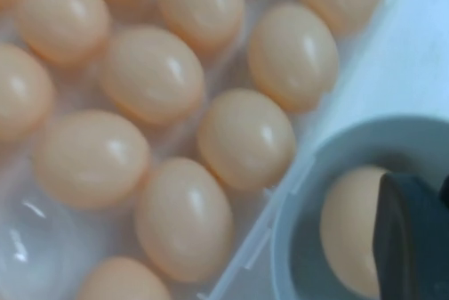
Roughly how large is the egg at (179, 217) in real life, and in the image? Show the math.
Real span ≈ 5.0 cm
Edges: (145, 183), (225, 263)
Span in pixels = √((225 - 145)² + (263 - 183)²) = 113 px
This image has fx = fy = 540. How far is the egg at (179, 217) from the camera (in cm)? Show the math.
Distance = focal length × real span / span in pixels = 540 × 5.0 / 113 = 23.9 cm
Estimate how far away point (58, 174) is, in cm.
23.8
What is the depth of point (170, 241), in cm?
23.2
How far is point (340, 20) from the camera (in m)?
0.270
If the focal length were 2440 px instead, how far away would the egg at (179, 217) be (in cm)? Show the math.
Distance = focal length × real span / span in pixels = 2440 × 5.0 / 113 = 108.0 cm
